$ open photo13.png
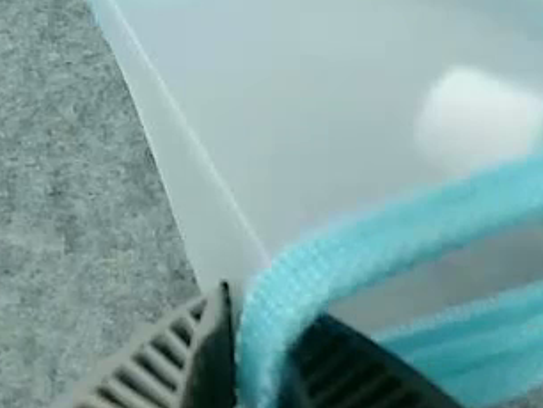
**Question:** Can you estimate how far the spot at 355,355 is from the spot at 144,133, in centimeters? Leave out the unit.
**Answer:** 16.4

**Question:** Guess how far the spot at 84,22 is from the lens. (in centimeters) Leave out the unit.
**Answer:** 28.4

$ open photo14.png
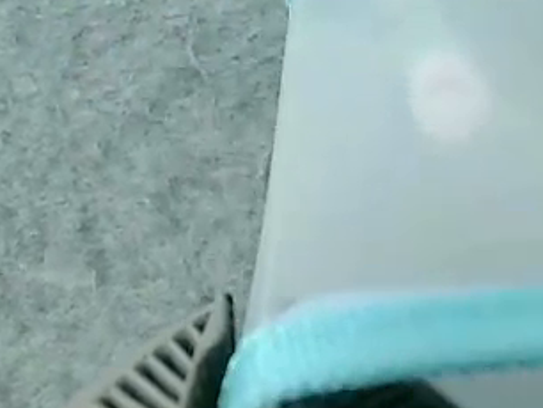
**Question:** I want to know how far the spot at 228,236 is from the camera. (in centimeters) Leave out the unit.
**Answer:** 23.9

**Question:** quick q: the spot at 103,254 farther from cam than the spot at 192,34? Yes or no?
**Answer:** no

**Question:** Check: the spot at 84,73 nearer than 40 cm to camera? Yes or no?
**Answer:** yes

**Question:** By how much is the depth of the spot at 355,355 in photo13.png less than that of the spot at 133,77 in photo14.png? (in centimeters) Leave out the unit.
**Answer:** 17.9

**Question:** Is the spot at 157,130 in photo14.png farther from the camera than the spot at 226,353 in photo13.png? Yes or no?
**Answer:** yes

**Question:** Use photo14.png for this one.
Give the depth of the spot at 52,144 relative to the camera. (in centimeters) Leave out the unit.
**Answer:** 27.1

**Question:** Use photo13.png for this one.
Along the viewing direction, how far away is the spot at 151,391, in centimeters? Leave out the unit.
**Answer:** 10.2

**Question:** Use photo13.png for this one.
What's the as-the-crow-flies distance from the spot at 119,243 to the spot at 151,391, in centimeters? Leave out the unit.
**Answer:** 13.5

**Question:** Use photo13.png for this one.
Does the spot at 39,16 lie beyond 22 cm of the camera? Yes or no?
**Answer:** yes

